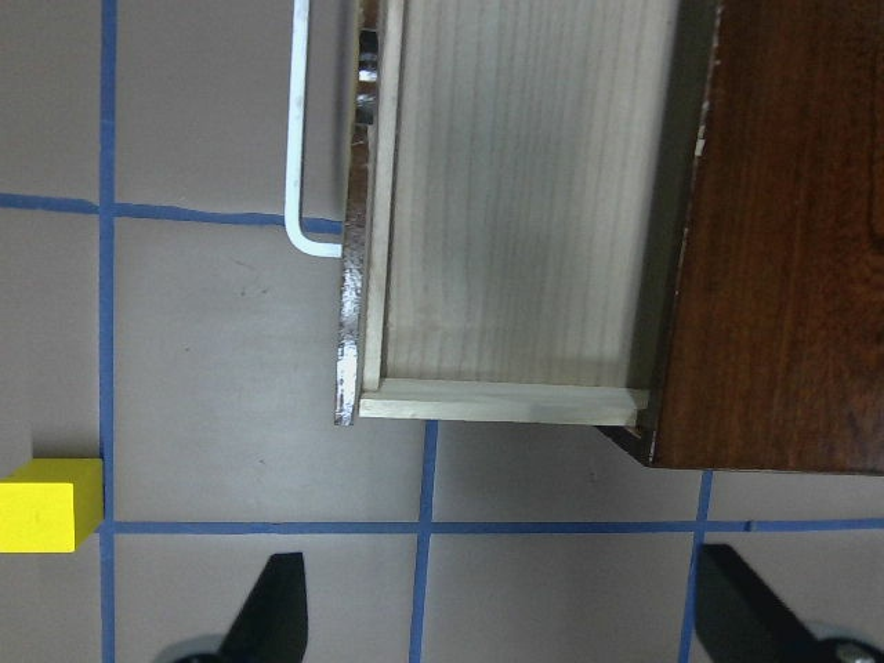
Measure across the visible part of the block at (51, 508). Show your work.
True size: about 6.7 cm
Opposite edges: (51, 459), (51, 553)
Size in pixels = 553 - 459 = 94 px
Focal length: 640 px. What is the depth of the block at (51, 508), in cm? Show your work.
Depth = focal length * true size / size in pixels = 640 * 6.7 / 94 = 45.6 cm
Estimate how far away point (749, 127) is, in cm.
28.9
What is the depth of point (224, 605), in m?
0.509
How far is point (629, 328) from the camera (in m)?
0.386
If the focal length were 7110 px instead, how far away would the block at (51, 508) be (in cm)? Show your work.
Depth = focal length * true size / size in pixels = 7110 * 6.7 / 94 = 506.8 cm
